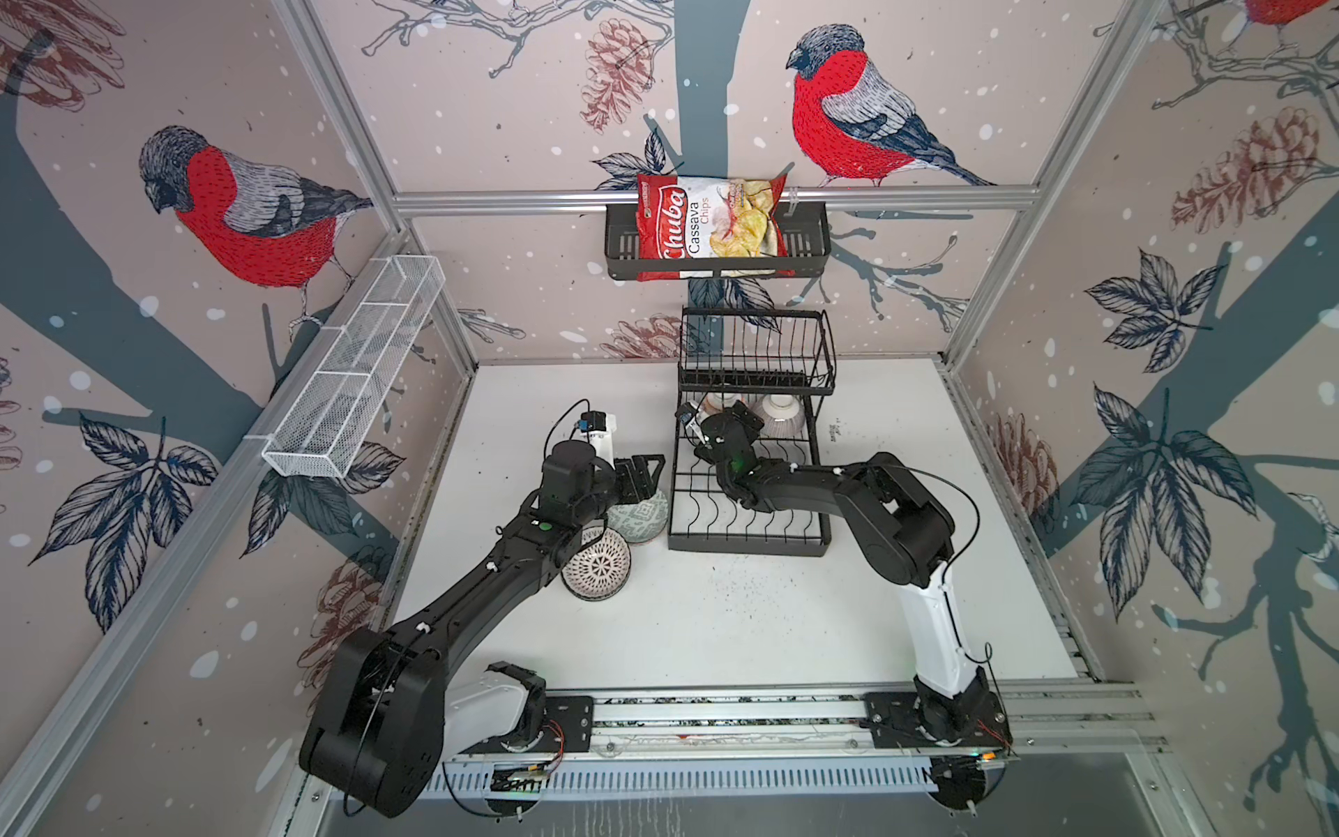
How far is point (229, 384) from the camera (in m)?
0.638
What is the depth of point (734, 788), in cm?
70.6
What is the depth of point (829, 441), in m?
1.080
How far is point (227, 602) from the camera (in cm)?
62.9
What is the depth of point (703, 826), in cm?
67.3
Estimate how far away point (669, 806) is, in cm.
68.8
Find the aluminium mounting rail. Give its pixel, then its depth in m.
(1116, 720), 0.760 m
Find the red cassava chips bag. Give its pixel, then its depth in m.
(676, 215), 0.882 m
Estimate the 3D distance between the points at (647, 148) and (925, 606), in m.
0.838
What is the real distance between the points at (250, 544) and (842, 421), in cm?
103.3
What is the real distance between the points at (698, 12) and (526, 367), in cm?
80.4
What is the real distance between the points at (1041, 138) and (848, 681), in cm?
96.8
